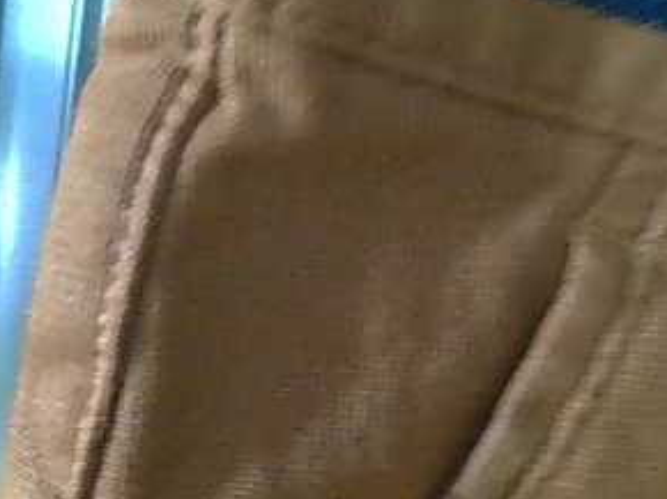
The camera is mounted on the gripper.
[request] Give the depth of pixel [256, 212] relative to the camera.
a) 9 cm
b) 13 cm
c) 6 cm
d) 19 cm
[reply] a)
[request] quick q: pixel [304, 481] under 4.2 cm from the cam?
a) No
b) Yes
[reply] a)
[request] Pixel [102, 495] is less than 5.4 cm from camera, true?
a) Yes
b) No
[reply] b)
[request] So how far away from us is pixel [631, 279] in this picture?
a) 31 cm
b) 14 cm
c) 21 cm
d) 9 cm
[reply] d)
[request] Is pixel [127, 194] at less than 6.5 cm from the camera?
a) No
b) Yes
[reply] a)
